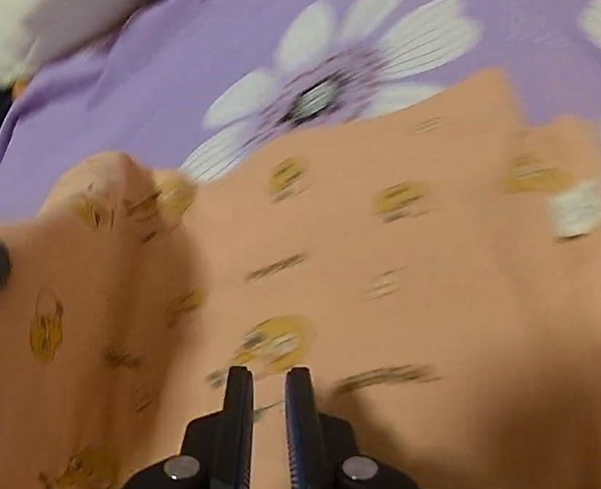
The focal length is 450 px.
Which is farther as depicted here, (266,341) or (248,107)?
(248,107)

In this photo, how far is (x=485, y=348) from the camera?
0.12 m

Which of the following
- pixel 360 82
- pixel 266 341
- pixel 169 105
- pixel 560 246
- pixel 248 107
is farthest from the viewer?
pixel 169 105

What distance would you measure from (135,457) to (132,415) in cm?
2.0

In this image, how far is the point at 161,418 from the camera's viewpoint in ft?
0.58

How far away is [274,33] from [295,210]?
9.29 inches

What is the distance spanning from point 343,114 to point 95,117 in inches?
14.17

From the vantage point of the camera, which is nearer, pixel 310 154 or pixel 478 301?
pixel 478 301

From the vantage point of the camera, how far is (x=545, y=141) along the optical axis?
15.2 cm

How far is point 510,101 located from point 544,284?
9.7 centimetres

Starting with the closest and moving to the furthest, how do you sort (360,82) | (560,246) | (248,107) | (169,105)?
(560,246)
(360,82)
(248,107)
(169,105)

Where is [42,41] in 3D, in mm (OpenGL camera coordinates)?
(-328, 270, -463)

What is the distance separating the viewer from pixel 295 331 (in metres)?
0.17

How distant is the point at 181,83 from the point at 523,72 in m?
0.33

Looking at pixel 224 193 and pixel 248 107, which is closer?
pixel 224 193

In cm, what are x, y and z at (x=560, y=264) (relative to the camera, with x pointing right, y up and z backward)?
(8.5, -0.5, -12.7)

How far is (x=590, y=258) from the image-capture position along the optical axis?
0.401 ft

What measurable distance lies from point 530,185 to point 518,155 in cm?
1.5

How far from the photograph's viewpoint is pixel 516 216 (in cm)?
14.7

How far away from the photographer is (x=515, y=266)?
0.446 feet

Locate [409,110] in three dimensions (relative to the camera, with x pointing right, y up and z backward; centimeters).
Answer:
(5.8, 7.1, -22.4)

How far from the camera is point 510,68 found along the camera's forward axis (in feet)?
0.72

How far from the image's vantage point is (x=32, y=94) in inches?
20.23
